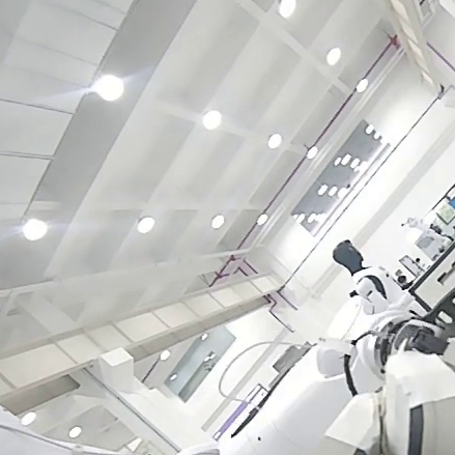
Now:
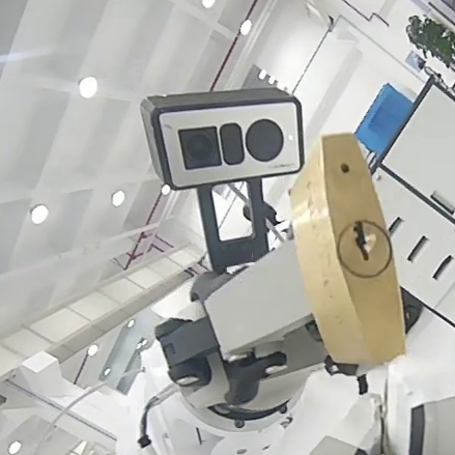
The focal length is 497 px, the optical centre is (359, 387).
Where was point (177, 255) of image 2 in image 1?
[260, 281]
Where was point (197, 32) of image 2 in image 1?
[317, 84]
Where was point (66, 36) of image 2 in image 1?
[202, 73]
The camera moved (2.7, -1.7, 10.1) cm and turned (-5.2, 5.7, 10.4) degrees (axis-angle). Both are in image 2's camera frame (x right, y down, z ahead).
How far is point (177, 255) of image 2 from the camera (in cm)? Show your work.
In image 1: (260, 281)
Lens distortion: small
With the camera's turn undone = (260, 281) rotated by (5.2, -5.7, -10.4) degrees = (182, 255)
Parallax in x = 182 - 177 = 5 px, too small to triangulate
Depth ~ 644.2 cm
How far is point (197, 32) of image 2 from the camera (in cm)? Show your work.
In image 1: (317, 84)
Lens distortion: too large to triangulate
Depth ~ 502.9 cm
